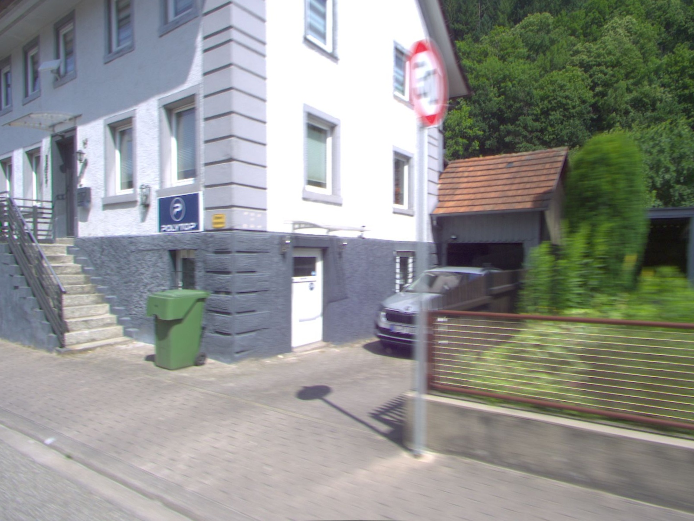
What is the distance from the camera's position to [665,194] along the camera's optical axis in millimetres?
22080

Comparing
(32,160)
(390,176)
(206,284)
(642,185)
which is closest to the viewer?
(642,185)

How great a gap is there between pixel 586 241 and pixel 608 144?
1.05 metres

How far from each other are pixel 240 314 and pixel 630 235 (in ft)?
16.8

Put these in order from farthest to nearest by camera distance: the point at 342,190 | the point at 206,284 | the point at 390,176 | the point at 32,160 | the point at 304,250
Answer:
the point at 32,160, the point at 390,176, the point at 342,190, the point at 304,250, the point at 206,284

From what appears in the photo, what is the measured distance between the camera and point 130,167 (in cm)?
875

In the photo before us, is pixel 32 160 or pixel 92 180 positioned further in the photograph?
pixel 32 160

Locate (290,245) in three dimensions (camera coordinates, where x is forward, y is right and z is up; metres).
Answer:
(7.34, -0.97, 0.26)

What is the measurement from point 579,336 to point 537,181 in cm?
955

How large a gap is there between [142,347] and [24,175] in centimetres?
702

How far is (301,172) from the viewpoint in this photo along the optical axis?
7.65m

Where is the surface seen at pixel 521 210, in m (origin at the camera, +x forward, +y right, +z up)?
(10.67, 4.40, 1.20)

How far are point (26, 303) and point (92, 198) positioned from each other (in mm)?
2425

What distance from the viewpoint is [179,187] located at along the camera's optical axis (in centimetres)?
721

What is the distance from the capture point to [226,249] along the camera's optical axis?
6455mm

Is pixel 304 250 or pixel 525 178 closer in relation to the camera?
pixel 304 250

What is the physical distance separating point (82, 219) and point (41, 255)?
201cm

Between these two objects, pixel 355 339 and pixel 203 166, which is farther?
pixel 355 339

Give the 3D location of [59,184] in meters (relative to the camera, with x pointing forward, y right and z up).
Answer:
(9.98, -6.63, 1.69)

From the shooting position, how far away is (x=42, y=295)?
294 inches

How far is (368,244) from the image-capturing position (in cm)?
941

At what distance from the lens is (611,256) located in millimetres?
4392

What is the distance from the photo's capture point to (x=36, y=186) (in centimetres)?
1113
